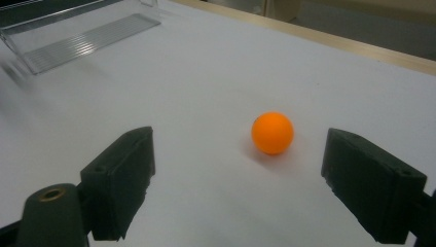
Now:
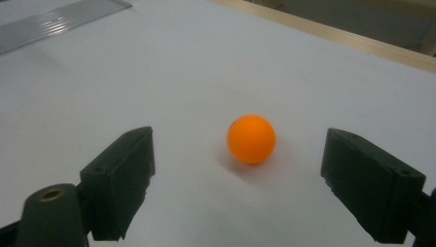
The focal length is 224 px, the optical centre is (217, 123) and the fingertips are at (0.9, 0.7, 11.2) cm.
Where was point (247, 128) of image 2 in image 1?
[269, 123]
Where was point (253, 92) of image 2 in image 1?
[272, 95]
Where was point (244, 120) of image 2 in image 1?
[266, 117]
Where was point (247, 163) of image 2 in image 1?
[268, 153]
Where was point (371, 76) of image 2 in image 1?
[382, 81]
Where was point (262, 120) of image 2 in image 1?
[282, 117]
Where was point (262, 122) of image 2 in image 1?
[282, 119]
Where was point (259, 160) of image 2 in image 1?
[279, 150]
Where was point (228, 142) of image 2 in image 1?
[253, 135]
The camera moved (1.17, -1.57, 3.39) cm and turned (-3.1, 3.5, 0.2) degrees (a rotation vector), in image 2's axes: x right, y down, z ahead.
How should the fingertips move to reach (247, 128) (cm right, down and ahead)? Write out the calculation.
In image 1: (269, 123)
Lens distortion: small
With the camera's turn undone = (269, 123) rotated by (3.1, -3.5, -0.2) degrees = (255, 111)
Shift in y = 111 - 128 = -17 px
Pixels from centre = 111 - 123 = -12 px
Depth = (focal length * move down - pixels from centre * move ahead) / shift = (224 * (-1.57) - (-12) * 3.39) / (-17) = (-351.68 - (-40.68)) / (-17) = -311 / (-17) = 18.3 cm
Right of the camera = (x - centre x) * depth / focal length = (247 - 217) * 18.3 / 224 = 2.5 cm
Down from the camera = (y - centre y) * depth / focal length = (128 - 123) * 18.3 / 224 = 0.4 cm
From the fingertips = (right, down, depth) - fingertips = (2.5, 0.4, 18.3) - (0.9, 0.7, 11.2) = (1.6, -0.3, 7.1) cm
Would closing now pinch that exact spot? no
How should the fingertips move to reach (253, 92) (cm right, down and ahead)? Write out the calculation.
In image 1: (272, 95)
Lens distortion: small
With the camera's turn undone = (272, 95) rotated by (3.1, -3.5, -0.2) degrees = (258, 83)
Shift in y = 83 - 92 = -9 px, too small to triangulate
Depth ≈ 26.1 cm
Right of the camera = (x - centre x) * depth / focal length = (253 - 217) * 26.1 / 224 = 4.2 cm
Down from the camera = (y - centre y) * depth / focal length = (92 - 123) * 26.1 / 224 = -3.6 cm
From the fingertips = (right, down, depth) - fingertips = (4.2, -3.6, 26.1) - (0.9, 0.7, 11.2) = (3.3, -4.3, 14.9) cm
Would closing now pinch that exact spot? no
